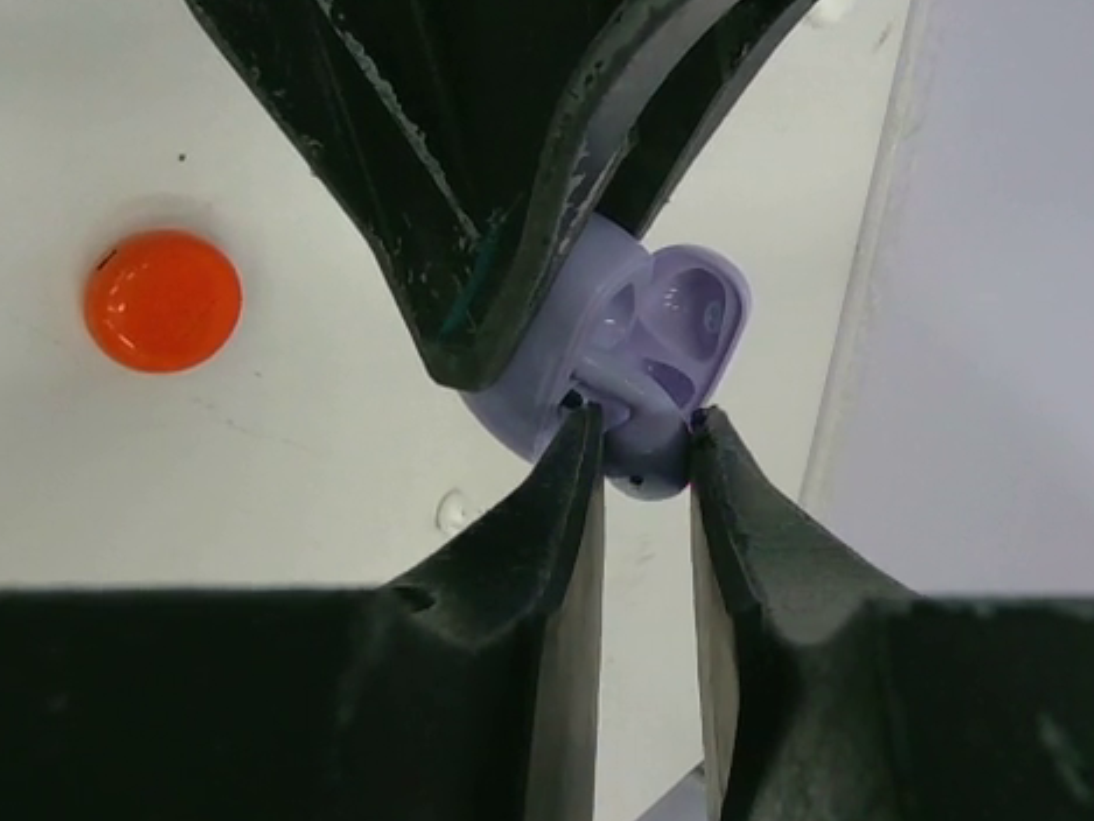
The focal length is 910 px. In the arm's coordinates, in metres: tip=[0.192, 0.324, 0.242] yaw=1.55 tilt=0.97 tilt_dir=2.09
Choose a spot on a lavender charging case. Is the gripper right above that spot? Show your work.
Lavender charging case: pixel (633, 332)
Spot straight below the gripper: (66, 174)
Offset right in the picture ≈ 0.003 m
Offset up in the picture ≈ 0.014 m, ignoring height (the point only appears below the landing spot because of the viewpoint)
Picture right, in the arm's axes = (cos(yaw), sin(yaw)) = (cos(1.55), sin(1.55)) = (0.021, 1.000)
Picture up, in the arm's axes = (-sin(yaw), cos(yaw)) = (-1.000, 0.021)
Move = offset right × picture right + offset up × picture up = 0.003 × (0.021, 1.000) + 0.014 × (-1.000, 0.021) = (-0.014, 0.003) m
New position = tip + move = (0.192, 0.324) + (-0.014, 0.003) = (0.178, 0.327) m
Distance to move = √((-0.014)² + 0.003²) = 0.014 m
Lined up (within 0.02 m)? 0.014 < 0.02, so yes
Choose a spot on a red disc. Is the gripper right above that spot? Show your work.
Red disc: pixel (162, 306)
Spot straight below the gripper: (66, 174)
Offset right in the picture ≈ 0.011 m
Offset up in the picture ≈ -0.045 m
Picture right, in the arm's axes = (cos(yaw), sin(yaw)) = (cos(1.55), sin(1.55)) = (0.021, 1.000)
Picture up, in the arm's axes = (-sin(yaw), cos(yaw)) = (-1.000, 0.021)
Move = offset right × picture right + offset up × picture up = 0.011 × (0.021, 1.000) + (-0.045) × (-1.000, 0.021) = (0.045, 0.010) m
New position = tip + move = (0.192, 0.324) + (0.045, 0.010) = (0.237, 0.334) m
Distance to move = √(0.045² + 0.010²) = 0.046 m
Lined up (within 0.02 m)? 0.046 ≥ 0.02, so no
